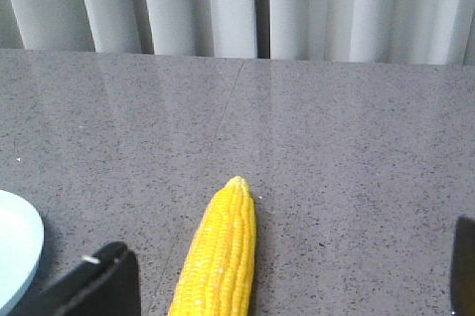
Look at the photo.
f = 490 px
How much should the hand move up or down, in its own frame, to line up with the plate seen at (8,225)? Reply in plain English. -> Move the gripper 0.143 m down.
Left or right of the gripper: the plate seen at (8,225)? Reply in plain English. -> Left, judging by the image.
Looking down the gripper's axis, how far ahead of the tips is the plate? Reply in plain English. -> Something like 0.266 m.
